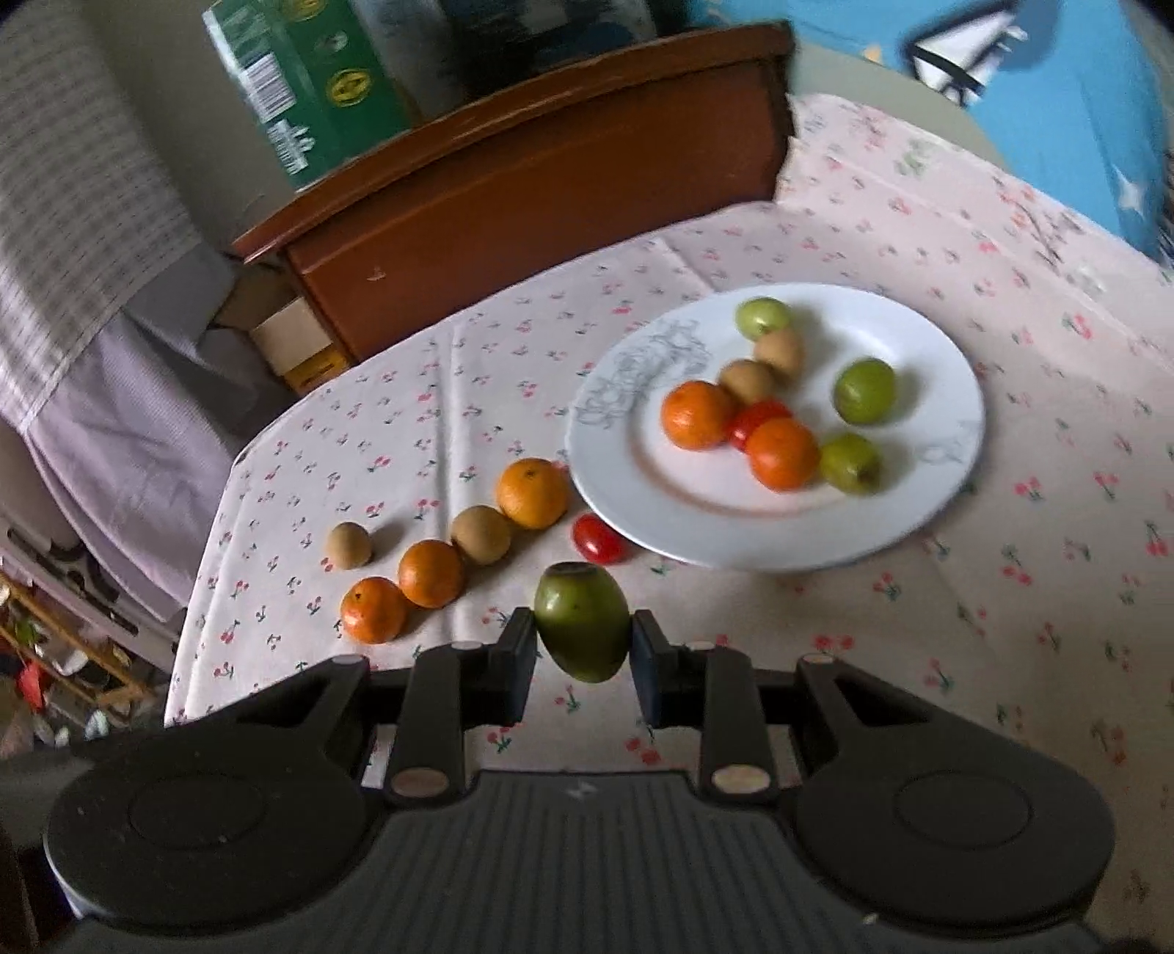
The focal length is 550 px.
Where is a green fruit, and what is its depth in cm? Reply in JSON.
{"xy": [582, 630], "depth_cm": 13.4}
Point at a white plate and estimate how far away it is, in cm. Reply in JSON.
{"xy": [734, 543], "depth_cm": 20.3}
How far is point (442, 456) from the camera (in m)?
0.328
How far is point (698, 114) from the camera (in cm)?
36.1
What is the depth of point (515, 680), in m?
0.099
